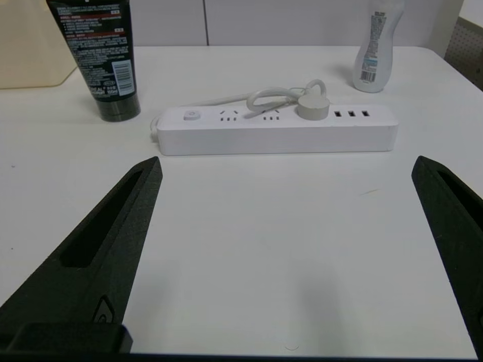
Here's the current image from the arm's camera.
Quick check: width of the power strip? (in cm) roughly 7.1 cm
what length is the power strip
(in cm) Maybe 23.9 cm.
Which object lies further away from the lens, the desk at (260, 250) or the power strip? The power strip sits farther back.
